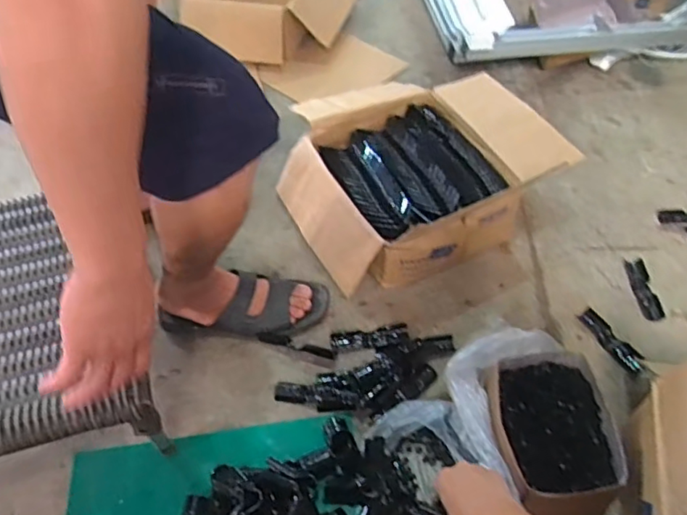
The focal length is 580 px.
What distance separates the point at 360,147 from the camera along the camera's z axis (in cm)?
109.9

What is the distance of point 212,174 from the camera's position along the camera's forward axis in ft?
2.062

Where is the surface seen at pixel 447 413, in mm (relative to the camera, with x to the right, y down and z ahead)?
(148, 221, 822)

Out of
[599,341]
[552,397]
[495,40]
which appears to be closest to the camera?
[552,397]

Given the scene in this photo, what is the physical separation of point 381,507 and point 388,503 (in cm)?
1.0

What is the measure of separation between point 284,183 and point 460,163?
335mm

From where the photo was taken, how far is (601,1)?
139.1cm

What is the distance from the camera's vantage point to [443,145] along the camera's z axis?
110.4 cm

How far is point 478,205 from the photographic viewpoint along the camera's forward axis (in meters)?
0.949

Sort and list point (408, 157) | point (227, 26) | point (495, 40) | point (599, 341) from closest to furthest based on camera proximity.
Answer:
1. point (599, 341)
2. point (408, 157)
3. point (495, 40)
4. point (227, 26)

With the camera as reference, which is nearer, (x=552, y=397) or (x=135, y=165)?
(x=135, y=165)

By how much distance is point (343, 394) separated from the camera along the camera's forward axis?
0.873m

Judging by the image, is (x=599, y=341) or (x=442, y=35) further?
(x=442, y=35)

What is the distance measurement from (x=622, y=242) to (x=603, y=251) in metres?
0.040

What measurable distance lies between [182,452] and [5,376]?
0.835 feet

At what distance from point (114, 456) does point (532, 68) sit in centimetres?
121.9

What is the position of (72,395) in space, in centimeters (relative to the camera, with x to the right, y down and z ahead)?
(-25.7, 13.1, 55.0)

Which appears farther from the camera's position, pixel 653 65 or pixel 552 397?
pixel 653 65

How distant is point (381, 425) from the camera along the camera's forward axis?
842mm

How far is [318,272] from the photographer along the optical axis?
103.2 centimetres

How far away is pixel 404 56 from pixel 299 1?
0.944 feet

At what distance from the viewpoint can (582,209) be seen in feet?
3.707

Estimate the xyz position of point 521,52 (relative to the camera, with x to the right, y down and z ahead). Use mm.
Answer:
(415, -476, 1342)
